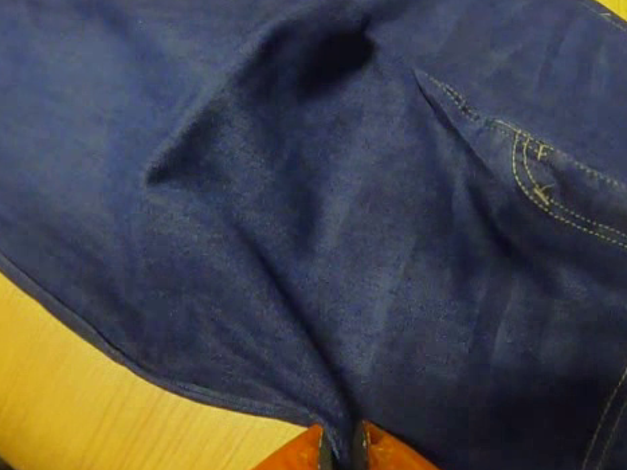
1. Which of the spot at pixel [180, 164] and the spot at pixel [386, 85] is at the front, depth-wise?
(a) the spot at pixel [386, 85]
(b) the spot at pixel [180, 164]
b
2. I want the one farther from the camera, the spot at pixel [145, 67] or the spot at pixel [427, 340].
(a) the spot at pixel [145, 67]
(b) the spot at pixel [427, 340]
a
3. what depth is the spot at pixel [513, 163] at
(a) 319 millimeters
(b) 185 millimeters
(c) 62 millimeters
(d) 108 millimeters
b
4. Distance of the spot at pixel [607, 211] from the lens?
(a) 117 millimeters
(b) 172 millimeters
b
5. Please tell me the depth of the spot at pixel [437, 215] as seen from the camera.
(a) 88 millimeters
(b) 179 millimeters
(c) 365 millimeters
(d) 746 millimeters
b
